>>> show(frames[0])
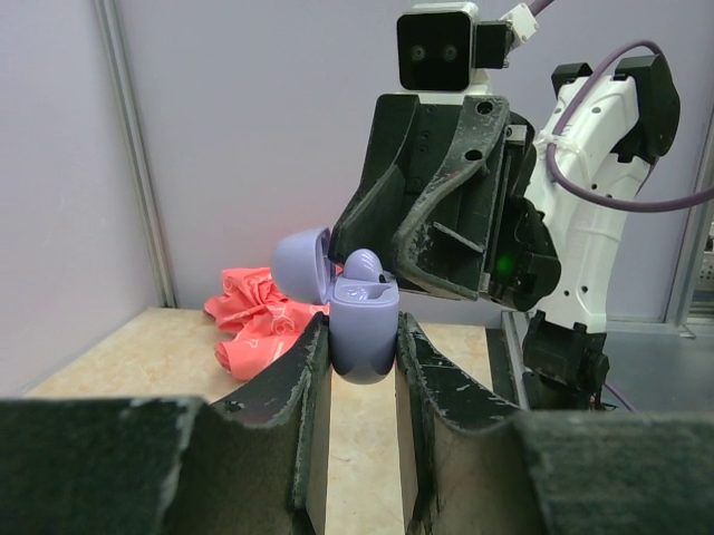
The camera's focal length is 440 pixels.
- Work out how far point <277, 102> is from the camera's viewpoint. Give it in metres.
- 0.803 metres.
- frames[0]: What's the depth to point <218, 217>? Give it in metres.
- 0.911 metres.
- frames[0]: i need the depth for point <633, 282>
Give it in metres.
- 0.778 metres.
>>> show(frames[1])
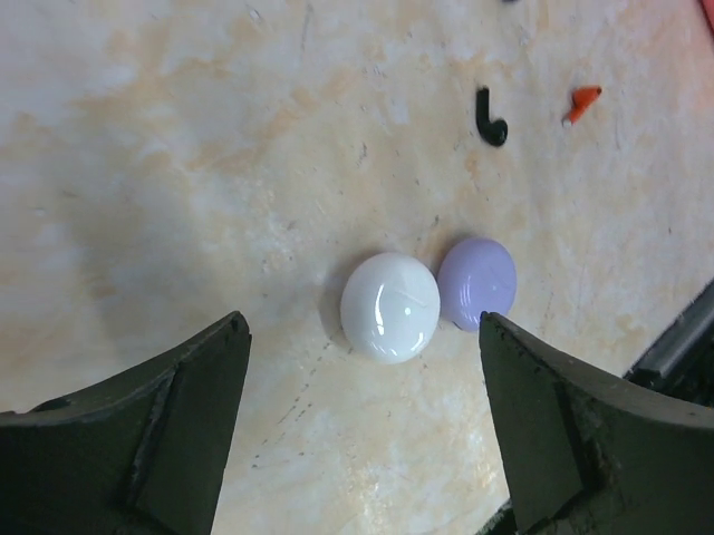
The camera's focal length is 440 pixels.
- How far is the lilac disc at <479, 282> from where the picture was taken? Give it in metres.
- 0.216 metres.
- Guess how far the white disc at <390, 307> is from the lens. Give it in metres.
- 0.184 metres.
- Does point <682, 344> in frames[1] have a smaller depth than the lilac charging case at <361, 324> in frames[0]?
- No.
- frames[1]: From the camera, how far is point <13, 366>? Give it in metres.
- 0.129 metres.
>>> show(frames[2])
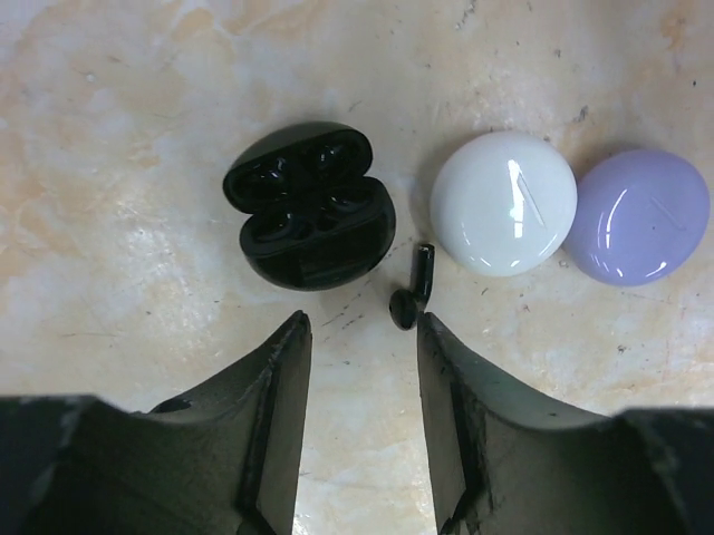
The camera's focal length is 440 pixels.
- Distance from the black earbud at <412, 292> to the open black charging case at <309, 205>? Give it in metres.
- 0.055 metres.
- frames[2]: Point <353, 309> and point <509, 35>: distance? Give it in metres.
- 0.110 metres.
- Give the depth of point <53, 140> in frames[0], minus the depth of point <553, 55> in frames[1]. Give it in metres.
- 0.434 metres.
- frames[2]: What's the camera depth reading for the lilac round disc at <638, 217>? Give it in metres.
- 0.146 metres.
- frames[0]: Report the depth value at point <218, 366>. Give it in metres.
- 0.716 metres.
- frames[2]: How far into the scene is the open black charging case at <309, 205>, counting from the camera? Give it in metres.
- 0.135 metres.
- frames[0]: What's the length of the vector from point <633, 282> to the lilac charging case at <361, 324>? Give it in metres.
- 0.821 metres.
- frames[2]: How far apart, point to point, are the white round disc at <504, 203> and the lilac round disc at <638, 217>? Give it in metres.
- 0.048 metres.
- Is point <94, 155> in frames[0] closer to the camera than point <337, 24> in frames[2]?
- No.
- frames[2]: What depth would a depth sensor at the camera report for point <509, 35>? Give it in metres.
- 0.142 metres.
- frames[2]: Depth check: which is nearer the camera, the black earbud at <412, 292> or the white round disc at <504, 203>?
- The white round disc.
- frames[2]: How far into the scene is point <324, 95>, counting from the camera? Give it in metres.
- 0.144 metres.
